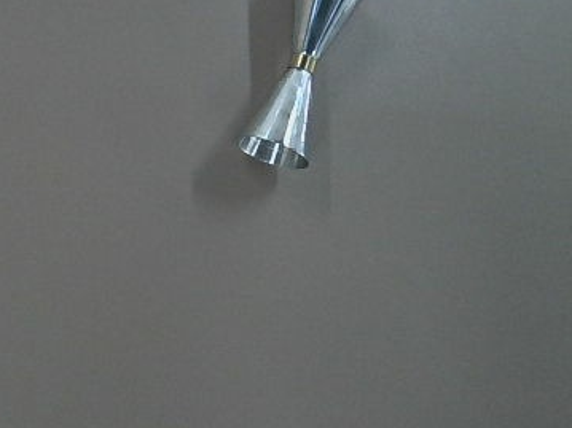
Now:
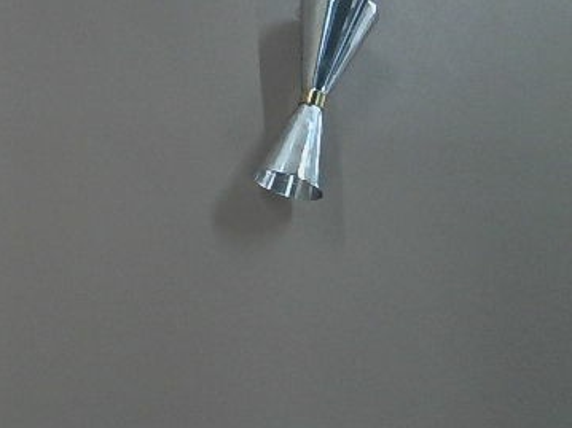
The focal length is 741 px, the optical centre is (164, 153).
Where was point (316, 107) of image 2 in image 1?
[305, 72]
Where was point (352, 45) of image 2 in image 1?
[347, 7]
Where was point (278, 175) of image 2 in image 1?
[262, 142]
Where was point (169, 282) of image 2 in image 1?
[144, 250]
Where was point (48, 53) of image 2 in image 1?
[25, 6]
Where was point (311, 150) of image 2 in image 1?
[298, 117]
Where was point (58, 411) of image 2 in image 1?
[22, 380]
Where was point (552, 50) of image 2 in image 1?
[559, 20]
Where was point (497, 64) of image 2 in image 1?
[501, 34]
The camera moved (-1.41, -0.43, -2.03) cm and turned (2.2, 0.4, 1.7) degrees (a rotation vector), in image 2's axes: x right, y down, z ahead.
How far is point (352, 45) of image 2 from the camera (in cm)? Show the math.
Match in image 1: (347, 7)
Lens distortion: small
Corrected for the turn = (347, 7) rotated by (-2.2, -0.4, -1.7) degrees = (336, 31)
Shift in x = 336 - 352 = -16 px
Pixels from centre = 336 - 164 = 172 px
Depth = (focal length · move right - pixels from centre · move ahead) / shift = (741 · (-1.41) - 172 · (-2.03)) / (-16) = (-1044.81 - (-349.16)) / (-16) = -695.65 / (-16) = 43.5 cm
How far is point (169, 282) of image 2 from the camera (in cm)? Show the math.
Match in image 1: (144, 250)
Lens distortion: small
Corrected for the turn = (144, 250) rotated by (-2.2, -0.4, -1.7) degrees = (142, 280)
Shift in x = 142 - 169 = -27 px
Pixels from centre = 142 - 164 = -22 px
Depth = (focal length · move right - pixels from centre · move ahead) / shift = (741 · (-1.41) - (-22) · (-2.03)) / (-27) = (-1044.81 - 44.66) / (-27) = -1089.47 / (-27) = 40.4 cm
